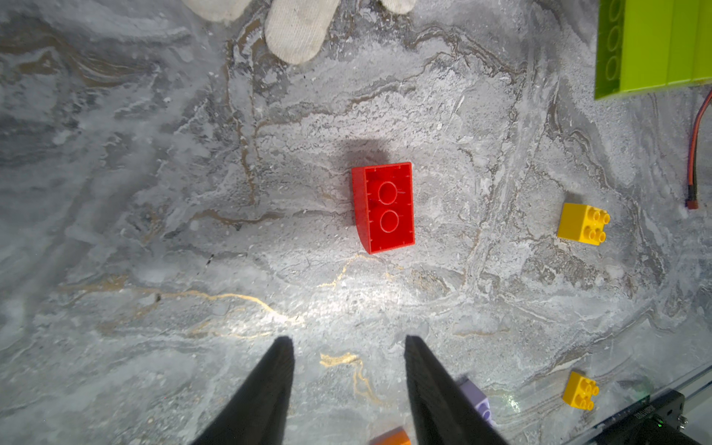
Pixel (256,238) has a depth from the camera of 14cm.
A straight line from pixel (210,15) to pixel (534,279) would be 31cm long.
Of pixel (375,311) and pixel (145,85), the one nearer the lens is pixel (145,85).
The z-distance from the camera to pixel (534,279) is 23cm.
